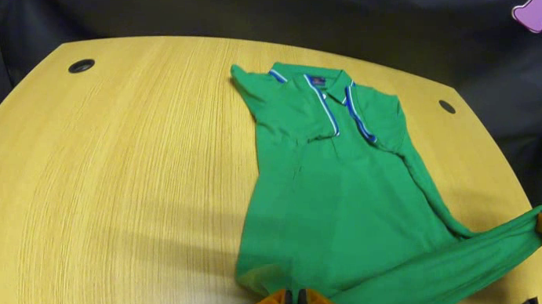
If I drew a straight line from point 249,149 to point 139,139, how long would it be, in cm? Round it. About 14 centimetres.
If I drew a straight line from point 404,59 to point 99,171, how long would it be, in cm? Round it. About 70 centimetres.
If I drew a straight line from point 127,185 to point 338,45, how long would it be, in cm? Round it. About 55 centimetres.
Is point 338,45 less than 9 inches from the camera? No.
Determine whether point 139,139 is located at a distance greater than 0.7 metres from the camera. No.
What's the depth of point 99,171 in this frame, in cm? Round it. About 24 centimetres.
